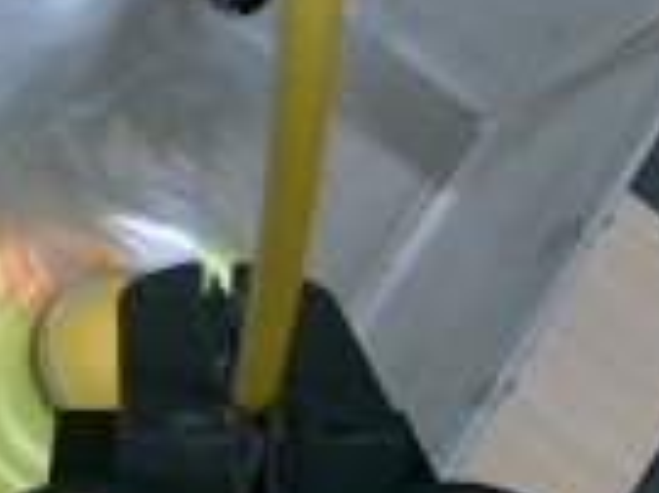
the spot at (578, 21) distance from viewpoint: 46.1 cm
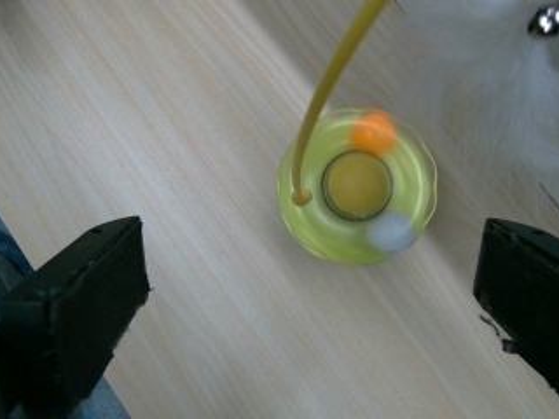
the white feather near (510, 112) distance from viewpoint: 24.6 cm
